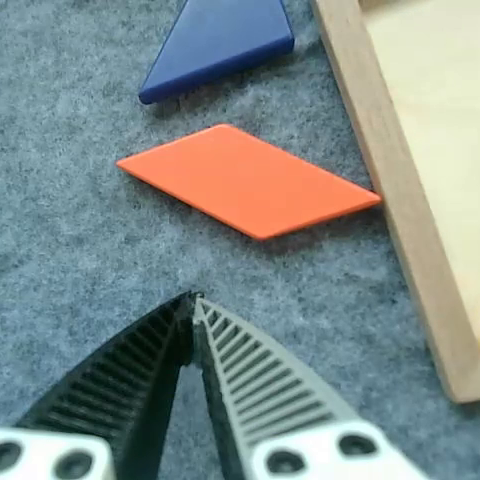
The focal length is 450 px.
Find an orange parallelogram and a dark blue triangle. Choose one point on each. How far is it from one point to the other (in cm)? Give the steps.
Orange parallelogram: pixel (256, 187), depth ≈ 12.3 cm
Dark blue triangle: pixel (218, 39), depth ≈ 12.8 cm
Offset across the image ≈ 4.3 cm
Depth offset = 12.8 − 12.3 = 0.5 cm
Total distance = √(offset across the image² + depth offset²) = √(4.3² + 0.5²) = 4.3 cm
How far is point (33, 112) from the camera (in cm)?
14.5
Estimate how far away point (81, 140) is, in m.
0.142
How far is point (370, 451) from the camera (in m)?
0.073
